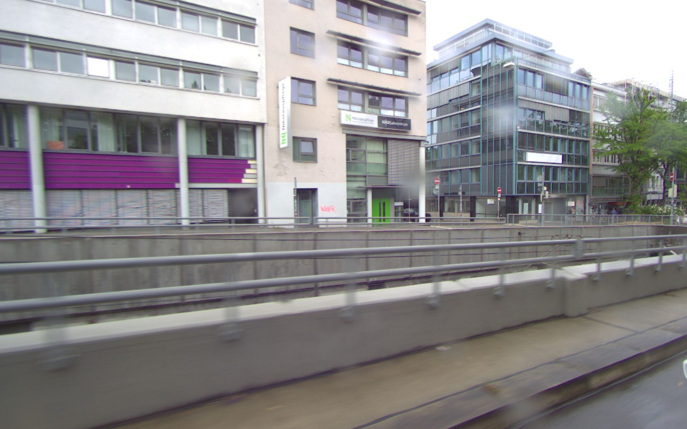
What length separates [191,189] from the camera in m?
21.5

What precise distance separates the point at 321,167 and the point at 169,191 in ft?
31.2

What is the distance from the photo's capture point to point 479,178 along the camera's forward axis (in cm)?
3959

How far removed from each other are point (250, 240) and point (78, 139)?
18966mm

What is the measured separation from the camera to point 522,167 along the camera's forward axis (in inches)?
1462

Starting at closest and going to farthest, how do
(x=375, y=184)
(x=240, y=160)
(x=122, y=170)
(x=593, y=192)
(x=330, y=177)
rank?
(x=122, y=170)
(x=240, y=160)
(x=330, y=177)
(x=375, y=184)
(x=593, y=192)

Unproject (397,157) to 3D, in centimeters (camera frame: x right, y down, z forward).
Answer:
(427, -429, 2883)

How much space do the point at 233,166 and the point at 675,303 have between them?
21.1 meters

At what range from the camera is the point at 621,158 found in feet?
130

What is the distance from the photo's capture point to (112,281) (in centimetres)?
905

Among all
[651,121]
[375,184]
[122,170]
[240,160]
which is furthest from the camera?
[651,121]

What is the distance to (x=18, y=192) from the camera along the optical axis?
1756 centimetres

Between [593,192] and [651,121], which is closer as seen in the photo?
[651,121]

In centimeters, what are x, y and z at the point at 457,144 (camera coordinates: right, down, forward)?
(1315, -774, 4218)

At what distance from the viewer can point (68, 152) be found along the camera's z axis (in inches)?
723

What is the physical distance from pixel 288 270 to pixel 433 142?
3787 centimetres

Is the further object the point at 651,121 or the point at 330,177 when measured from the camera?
the point at 651,121

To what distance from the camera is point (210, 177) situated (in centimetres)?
2185

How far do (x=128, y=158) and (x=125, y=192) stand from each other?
5.79 ft

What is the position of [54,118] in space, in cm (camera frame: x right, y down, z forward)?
(-1439, -459, 1842)

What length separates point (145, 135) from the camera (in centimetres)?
2430

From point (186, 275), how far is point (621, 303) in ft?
31.2

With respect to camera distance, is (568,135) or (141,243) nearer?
(141,243)
